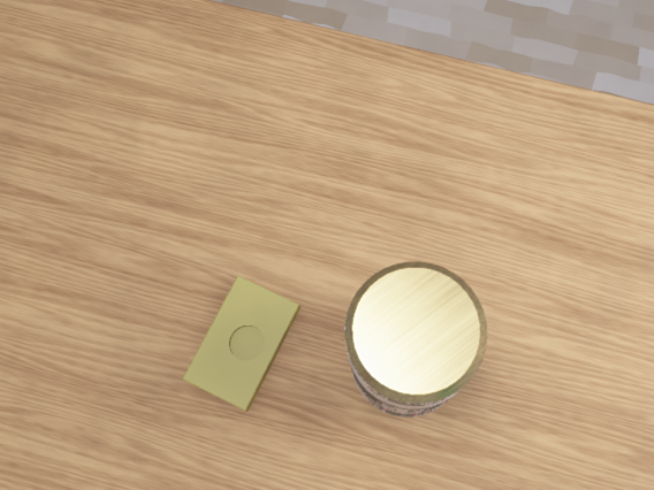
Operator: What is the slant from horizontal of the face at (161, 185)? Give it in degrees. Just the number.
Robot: 0
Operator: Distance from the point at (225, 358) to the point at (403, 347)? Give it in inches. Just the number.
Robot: 6.0
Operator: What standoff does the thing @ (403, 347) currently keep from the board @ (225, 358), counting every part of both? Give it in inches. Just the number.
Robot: 1.5
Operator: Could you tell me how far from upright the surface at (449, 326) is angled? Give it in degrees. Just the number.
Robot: 90
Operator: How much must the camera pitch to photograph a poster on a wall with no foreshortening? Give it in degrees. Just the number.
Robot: 75
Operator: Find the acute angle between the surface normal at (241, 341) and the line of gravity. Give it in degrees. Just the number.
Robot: 0
